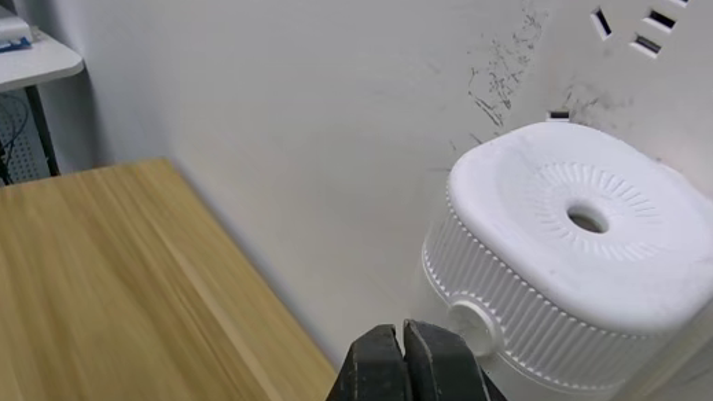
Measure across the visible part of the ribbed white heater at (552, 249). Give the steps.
Actual size ≈ 5.6 cm
Edges: (458, 162), (659, 347)
Apparent size = √((659 - 458)² + (347 - 162)²) = 273 px
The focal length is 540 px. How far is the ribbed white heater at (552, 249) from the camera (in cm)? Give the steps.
Distance from the camera = focal length × actual size / apparent size = 540 × 5.6 / 273 = 11.1 cm
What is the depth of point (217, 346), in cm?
39.3
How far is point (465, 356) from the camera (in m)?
0.08
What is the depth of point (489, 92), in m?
0.22
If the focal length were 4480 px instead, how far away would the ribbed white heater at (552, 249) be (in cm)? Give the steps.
Distance from the camera = focal length × actual size / apparent size = 4480 × 5.6 / 273 = 91.9 cm
